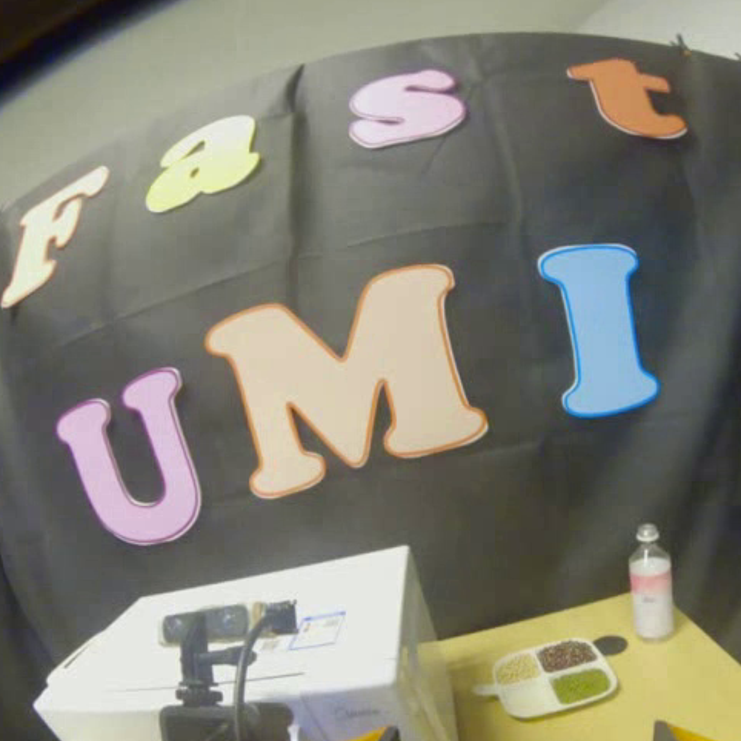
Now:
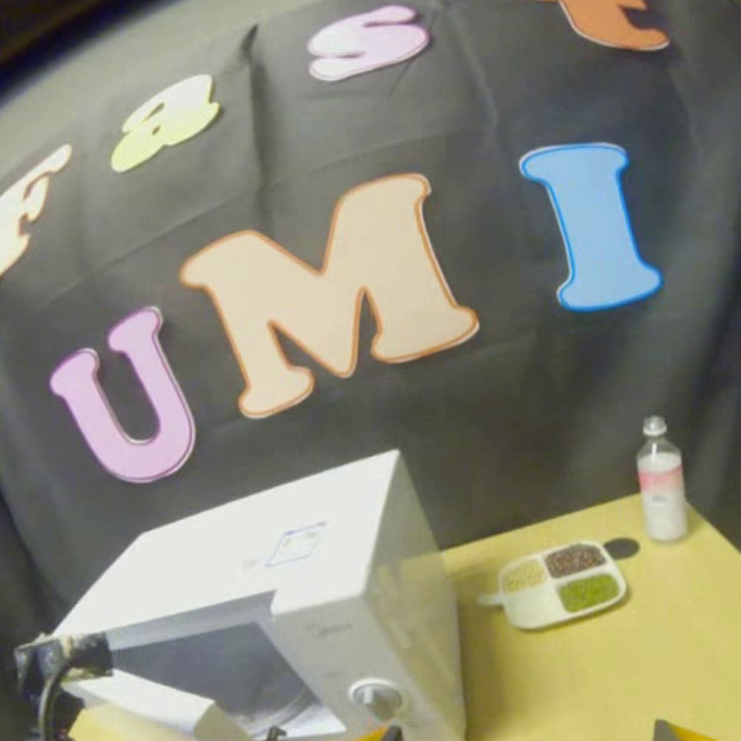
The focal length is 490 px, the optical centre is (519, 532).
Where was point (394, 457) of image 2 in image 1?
[404, 551]
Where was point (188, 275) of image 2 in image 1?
[212, 341]
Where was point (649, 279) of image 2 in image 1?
[648, 386]
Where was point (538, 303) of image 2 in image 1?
[544, 407]
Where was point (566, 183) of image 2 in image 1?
[580, 286]
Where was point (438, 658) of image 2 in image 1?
[442, 735]
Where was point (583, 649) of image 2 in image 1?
[576, 737]
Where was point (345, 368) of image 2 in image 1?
[357, 458]
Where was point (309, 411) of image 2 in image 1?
[318, 497]
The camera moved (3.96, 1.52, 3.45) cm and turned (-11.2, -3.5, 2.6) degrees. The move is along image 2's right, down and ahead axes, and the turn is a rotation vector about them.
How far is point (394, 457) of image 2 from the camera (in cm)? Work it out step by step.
In image 1: (404, 551)
Lens distortion: too large to triangulate
Depth ~ 54.5 cm
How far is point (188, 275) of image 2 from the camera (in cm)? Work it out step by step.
In image 1: (212, 341)
Lens distortion: too large to triangulate
Depth ~ 48.8 cm
